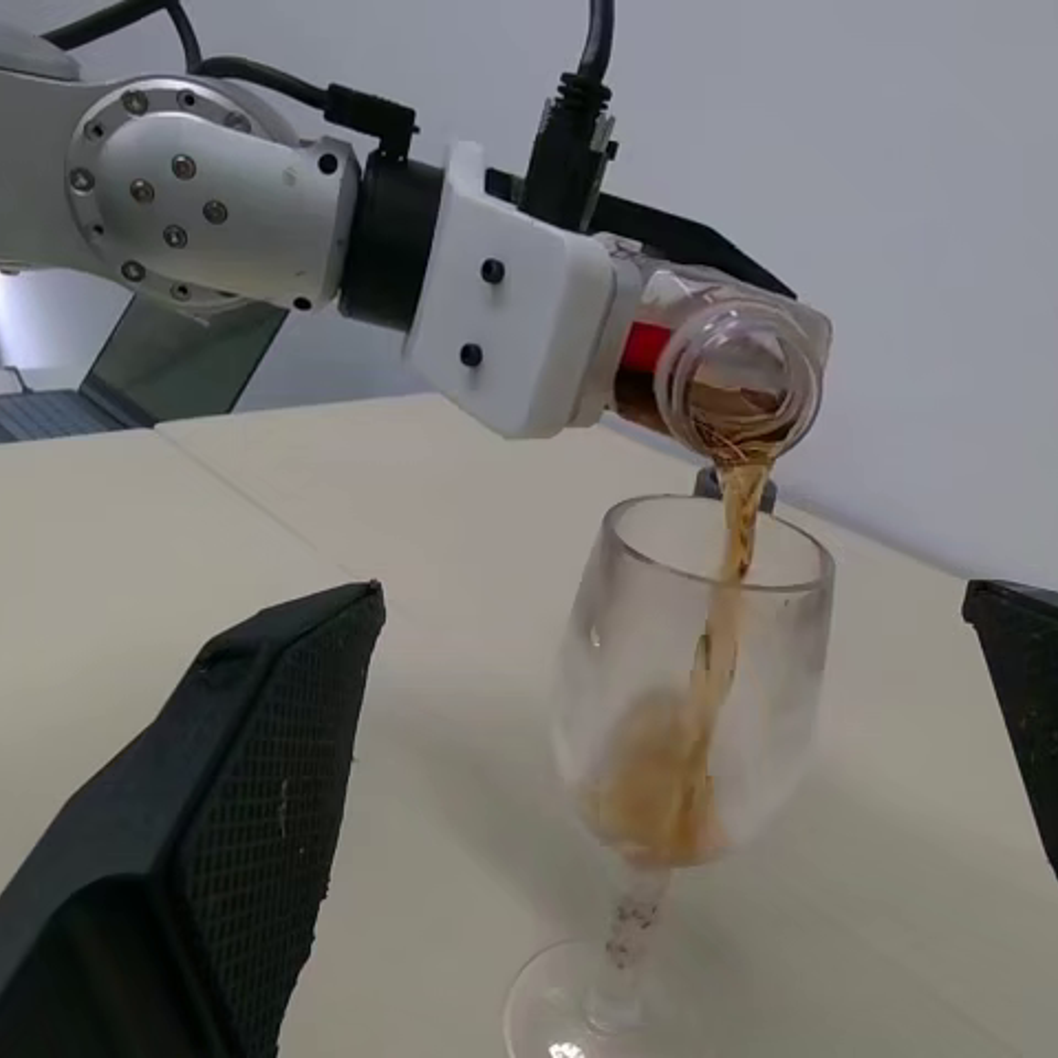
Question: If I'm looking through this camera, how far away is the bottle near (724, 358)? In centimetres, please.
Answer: 19.3 centimetres

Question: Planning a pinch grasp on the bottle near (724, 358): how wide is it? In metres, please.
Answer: 0.046 metres

